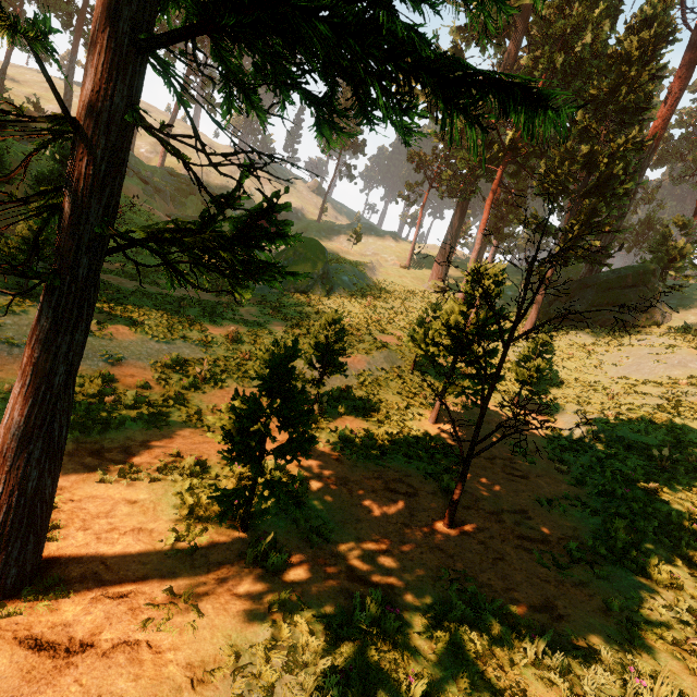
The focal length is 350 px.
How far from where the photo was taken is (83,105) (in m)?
3.62

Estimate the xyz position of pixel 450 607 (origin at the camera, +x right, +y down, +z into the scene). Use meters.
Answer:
(1.63, 4.14, 5.57)

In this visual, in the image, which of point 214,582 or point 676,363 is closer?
point 214,582

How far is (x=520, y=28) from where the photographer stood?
116ft

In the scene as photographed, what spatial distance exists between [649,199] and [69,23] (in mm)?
83990

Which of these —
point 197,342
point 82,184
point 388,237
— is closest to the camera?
point 82,184

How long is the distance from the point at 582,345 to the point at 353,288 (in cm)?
1859

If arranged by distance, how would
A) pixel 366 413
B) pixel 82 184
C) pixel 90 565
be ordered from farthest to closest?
pixel 366 413
pixel 90 565
pixel 82 184

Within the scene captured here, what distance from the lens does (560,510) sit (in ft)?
30.1

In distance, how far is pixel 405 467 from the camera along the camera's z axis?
32.3 ft

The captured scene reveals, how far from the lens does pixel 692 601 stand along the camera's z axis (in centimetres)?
644

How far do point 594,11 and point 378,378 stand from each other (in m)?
35.2

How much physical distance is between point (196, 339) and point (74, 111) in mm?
62444

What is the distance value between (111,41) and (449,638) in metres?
8.27

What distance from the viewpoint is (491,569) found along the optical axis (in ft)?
22.1

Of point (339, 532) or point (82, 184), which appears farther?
point (339, 532)

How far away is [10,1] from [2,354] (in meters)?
58.7

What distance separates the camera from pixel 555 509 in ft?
30.2

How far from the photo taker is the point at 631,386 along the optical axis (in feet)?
62.4

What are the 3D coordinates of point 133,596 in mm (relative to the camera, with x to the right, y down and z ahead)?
(-2886, 3324, 4676)

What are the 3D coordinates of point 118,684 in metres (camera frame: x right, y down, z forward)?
(-2.37, 3.46, 3.58)

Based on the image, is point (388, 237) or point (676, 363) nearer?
point (676, 363)

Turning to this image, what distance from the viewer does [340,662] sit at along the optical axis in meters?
4.26
